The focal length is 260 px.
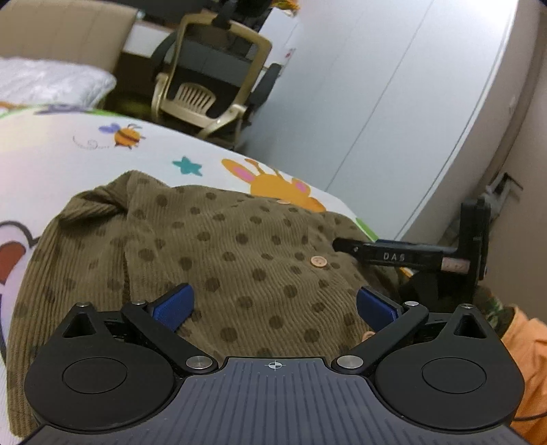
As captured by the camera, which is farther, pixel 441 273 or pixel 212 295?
pixel 441 273

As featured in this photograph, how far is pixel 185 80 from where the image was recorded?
3.433 ft

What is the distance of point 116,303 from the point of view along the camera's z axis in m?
0.12

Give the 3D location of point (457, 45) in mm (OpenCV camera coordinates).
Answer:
(688, -676, 590)

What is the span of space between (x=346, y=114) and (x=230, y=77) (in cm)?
60.1

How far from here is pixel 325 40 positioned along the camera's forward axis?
3.708 ft

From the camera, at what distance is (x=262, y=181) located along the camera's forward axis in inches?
15.49

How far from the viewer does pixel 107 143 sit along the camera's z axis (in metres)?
0.26

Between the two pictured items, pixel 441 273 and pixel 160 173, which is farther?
pixel 160 173

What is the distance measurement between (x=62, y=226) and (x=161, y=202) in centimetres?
7.8

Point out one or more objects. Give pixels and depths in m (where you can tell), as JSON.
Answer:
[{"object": "cartoon-print bed sheet", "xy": [51, 161]}, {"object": "brown corduroy garment", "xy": [219, 246], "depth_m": 0.170}, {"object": "white wardrobe wall", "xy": [393, 103], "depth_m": 0.842}]

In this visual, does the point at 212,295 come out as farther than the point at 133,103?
No

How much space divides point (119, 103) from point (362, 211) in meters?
1.44

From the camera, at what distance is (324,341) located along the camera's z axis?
5.36 inches

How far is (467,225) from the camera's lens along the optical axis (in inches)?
7.47

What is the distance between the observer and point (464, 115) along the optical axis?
623 millimetres

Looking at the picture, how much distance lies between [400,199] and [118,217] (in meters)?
0.87

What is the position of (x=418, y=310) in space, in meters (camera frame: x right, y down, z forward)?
(0.055, 0.033, 0.083)
